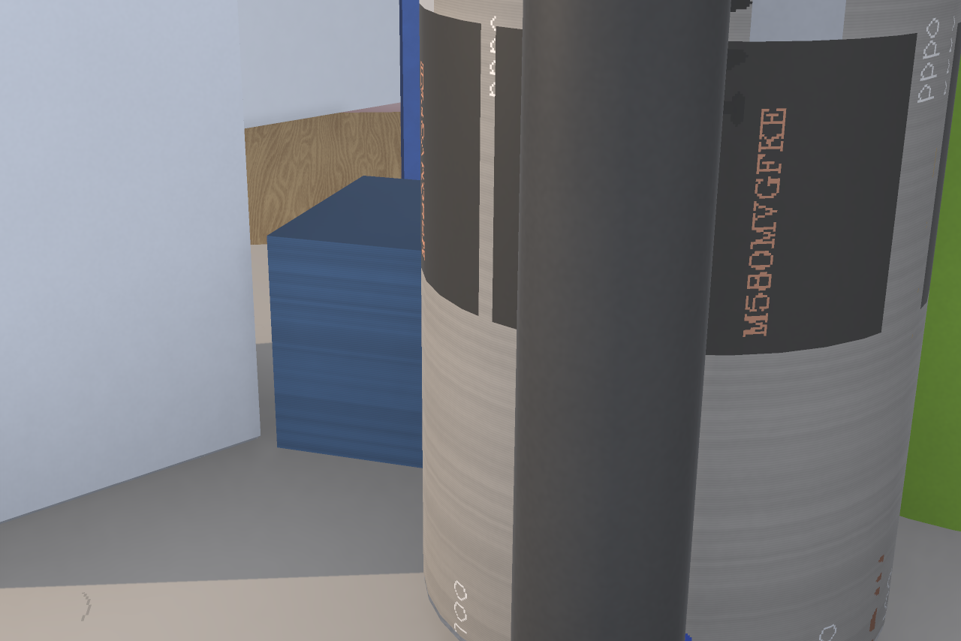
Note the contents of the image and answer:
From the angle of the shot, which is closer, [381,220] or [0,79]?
[0,79]

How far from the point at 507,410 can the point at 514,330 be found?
0.034ft

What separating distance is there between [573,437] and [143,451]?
0.127m

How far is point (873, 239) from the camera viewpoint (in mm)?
146

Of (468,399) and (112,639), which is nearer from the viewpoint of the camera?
(468,399)

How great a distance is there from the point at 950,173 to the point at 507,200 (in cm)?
8.3

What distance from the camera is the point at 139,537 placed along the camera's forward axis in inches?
8.19

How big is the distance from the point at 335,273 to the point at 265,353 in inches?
2.52

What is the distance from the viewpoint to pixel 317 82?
4.420m

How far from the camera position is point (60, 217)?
8.02 inches

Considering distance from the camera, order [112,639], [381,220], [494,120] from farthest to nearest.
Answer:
[381,220] > [112,639] > [494,120]

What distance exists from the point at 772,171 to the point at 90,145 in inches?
4.45

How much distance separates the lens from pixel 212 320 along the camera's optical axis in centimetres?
22.8

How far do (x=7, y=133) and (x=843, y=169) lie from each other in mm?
122

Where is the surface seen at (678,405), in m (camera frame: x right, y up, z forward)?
(0.018, -0.008, 0.118)

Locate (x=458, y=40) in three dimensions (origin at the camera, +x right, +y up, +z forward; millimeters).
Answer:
(-2, 32, 148)

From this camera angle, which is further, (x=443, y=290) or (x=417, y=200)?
(x=417, y=200)

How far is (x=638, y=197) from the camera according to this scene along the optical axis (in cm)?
10.9

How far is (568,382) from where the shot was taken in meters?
0.116

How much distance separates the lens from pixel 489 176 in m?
0.149

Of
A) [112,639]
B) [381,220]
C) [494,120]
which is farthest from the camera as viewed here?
[381,220]

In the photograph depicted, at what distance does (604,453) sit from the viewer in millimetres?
117

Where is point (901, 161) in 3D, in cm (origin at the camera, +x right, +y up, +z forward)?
(4.6, 1.7, 14.5)
